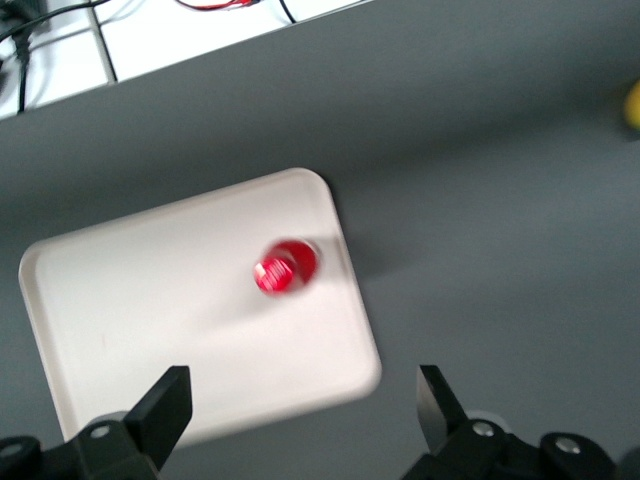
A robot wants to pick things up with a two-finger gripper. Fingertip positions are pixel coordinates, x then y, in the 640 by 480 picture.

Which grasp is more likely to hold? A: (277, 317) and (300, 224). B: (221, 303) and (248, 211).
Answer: A

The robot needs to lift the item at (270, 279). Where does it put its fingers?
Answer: [[281, 221], [283, 319]]

